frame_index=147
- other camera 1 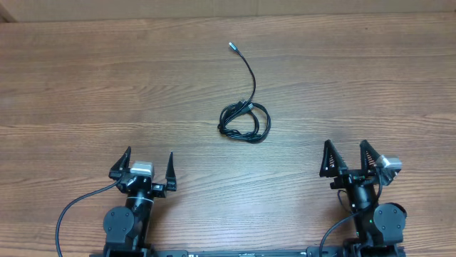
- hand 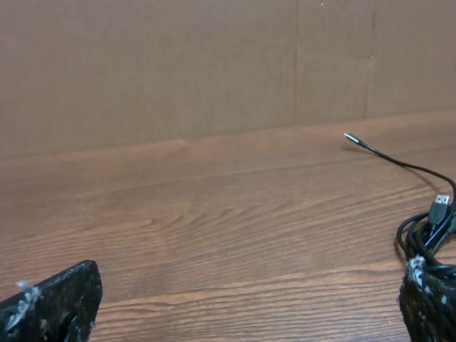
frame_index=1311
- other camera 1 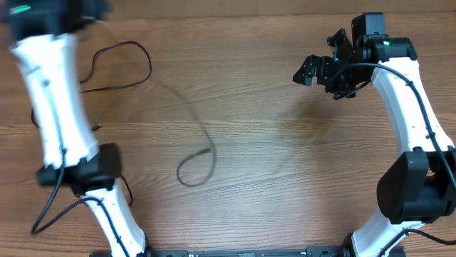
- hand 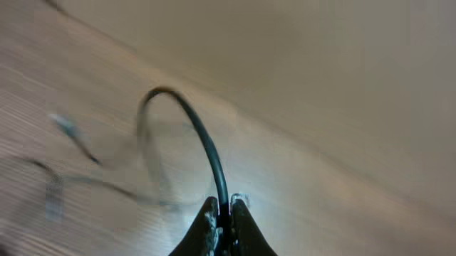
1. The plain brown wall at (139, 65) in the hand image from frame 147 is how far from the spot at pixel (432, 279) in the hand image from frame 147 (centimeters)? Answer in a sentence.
distance from the spot at pixel (432, 279) in the hand image from frame 147 to the plain brown wall at (139, 65) in the hand image from frame 147 is roughly 57 centimeters
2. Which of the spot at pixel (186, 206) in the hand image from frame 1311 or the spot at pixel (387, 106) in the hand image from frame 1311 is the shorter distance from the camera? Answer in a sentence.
From the camera's viewpoint, the closer of the spot at pixel (186, 206) in the hand image from frame 1311 and the spot at pixel (387, 106) in the hand image from frame 1311 is the spot at pixel (387, 106) in the hand image from frame 1311.
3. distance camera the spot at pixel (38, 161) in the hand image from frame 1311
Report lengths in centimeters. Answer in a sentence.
Judging by eye, the spot at pixel (38, 161) in the hand image from frame 1311 is 39 centimeters from the camera.
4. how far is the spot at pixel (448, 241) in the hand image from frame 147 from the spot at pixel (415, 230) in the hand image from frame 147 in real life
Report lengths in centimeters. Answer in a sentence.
The 3D distance between the spot at pixel (415, 230) in the hand image from frame 147 and the spot at pixel (448, 241) in the hand image from frame 147 comes to 3 centimeters.
